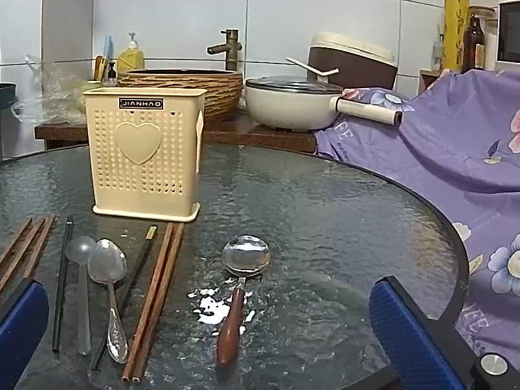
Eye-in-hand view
**Locate a wooden-handled spoon and estimate the distance from the camera (inches).**
column 243, row 271, 14 inches

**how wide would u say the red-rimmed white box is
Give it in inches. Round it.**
red-rimmed white box not found

**In the real world, how wide is the cream utensil holder (inches)? Round it.**
5 inches

